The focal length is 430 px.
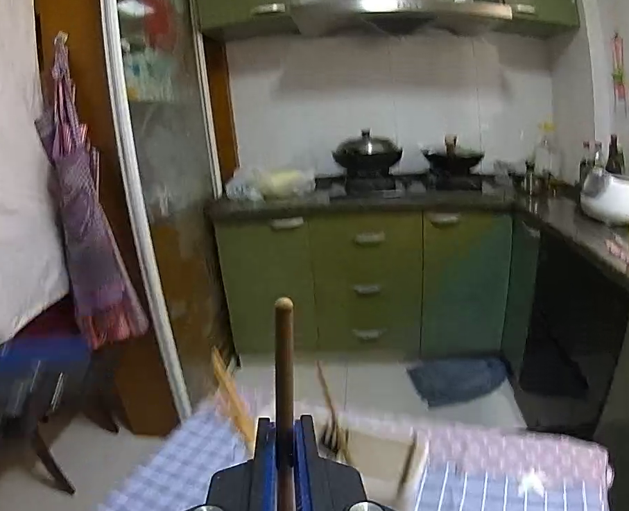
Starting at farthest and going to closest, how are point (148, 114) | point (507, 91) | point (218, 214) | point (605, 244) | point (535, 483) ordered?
point (507, 91) > point (218, 214) > point (148, 114) > point (605, 244) > point (535, 483)

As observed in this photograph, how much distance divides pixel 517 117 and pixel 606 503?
2.167 meters

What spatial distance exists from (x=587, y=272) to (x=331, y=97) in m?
1.556

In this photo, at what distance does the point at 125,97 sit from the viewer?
3.648ft

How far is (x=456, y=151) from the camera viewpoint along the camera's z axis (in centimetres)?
177.0

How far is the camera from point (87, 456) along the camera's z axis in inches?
57.11

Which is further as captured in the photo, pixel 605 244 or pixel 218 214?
pixel 218 214

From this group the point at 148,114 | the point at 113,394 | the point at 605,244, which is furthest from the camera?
the point at 113,394

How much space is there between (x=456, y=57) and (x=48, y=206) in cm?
202.7

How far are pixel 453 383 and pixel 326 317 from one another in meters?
0.660

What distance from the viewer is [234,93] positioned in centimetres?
218.8

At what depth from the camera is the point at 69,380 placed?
16.7 centimetres

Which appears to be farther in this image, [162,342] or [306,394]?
[306,394]

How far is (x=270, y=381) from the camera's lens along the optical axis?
6.338 feet

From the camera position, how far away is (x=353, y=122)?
218.7 centimetres

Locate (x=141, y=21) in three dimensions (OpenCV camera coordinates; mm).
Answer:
(-580, -865, 1269)

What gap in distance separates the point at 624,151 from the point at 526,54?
2.783 ft

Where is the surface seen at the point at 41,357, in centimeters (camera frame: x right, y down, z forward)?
(-12.8, 4.3, 16.6)

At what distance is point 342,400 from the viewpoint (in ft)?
5.850

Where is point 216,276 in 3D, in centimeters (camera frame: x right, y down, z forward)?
(-44.7, 9.3, 190.8)

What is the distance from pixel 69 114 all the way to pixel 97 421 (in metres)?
1.358

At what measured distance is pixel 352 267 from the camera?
183.4 cm

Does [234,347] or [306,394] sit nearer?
[306,394]
